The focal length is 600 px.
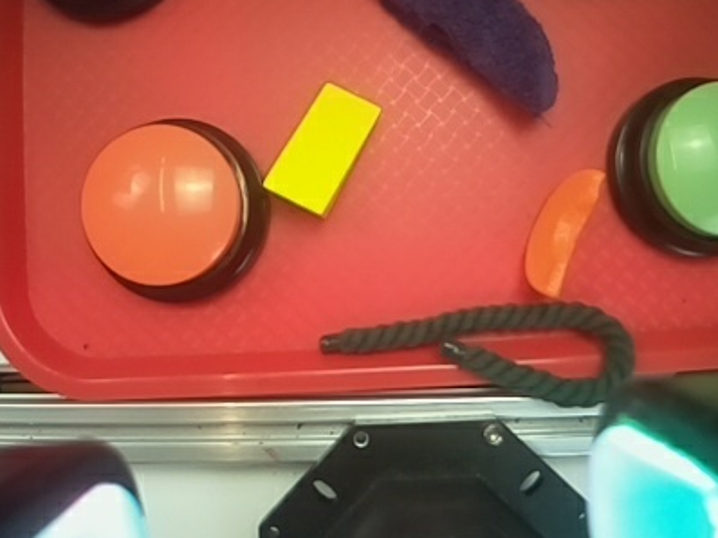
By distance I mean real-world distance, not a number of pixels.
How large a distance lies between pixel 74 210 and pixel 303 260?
4.59 inches

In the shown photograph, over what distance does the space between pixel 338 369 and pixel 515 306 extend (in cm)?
9.0

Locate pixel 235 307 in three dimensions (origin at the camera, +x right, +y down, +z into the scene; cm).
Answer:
(-6.0, 1.9, 29.1)

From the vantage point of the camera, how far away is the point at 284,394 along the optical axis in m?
0.287

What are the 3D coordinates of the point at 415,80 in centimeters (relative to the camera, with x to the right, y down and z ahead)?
(2.8, -9.3, 29.3)

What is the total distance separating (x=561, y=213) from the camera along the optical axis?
0.274 m

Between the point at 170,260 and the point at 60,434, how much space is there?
0.110m

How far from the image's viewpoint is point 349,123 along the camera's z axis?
0.925ft

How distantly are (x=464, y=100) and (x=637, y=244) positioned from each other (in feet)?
0.367

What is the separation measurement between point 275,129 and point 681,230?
7.83 inches

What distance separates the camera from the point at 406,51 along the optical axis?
0.293 meters

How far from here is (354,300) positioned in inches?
11.44

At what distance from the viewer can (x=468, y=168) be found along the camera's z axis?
292 millimetres

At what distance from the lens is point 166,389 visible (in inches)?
11.09

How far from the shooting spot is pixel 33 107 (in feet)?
0.968

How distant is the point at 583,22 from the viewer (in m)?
0.293

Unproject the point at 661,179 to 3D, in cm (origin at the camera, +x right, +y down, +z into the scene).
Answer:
(13.5, -4.0, 26.0)

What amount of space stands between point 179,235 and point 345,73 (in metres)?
0.114
